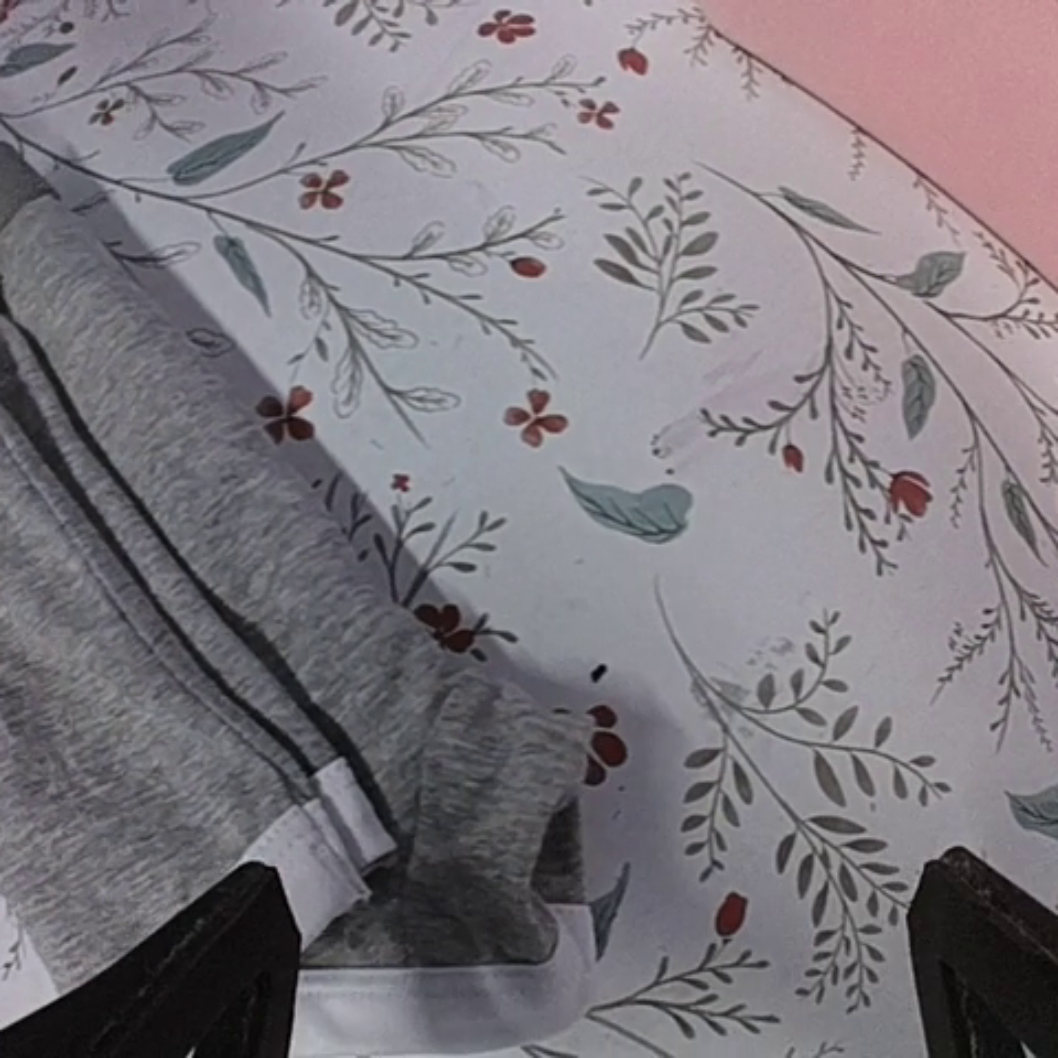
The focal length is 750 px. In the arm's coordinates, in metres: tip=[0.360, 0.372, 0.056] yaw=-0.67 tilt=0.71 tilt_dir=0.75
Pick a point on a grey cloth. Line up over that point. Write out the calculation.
Grey cloth: pixel (230, 549)
Where the gripper would land: (574, 855)
Error right in the picture: about -0.065 m
Error up in the picture: about 0.057 m
Picture right, in the arm's axes = (cos(yaw), sin(yaw)) = (cos(-0.67), sin(-0.67)) = (0.784, -0.621)
Picture up, in the arm's axes = (-sin(yaw), cos(yaw)) = (0.621, 0.784)
Move = error right * picture right + error up * picture up = -0.065 * (0.784, -0.621) + 0.057 * (0.621, 0.784) = (-0.016, 0.085) m
Goal = tip + move = (0.360, 0.372) + (-0.016, 0.085) = (0.344, 0.457) m
Length of the move = sqrt((-0.016)^2 + 0.085^2) = 0.086 m
Lined up to begin with (within 0.02 m)? 0.086 >= 0.02, so no
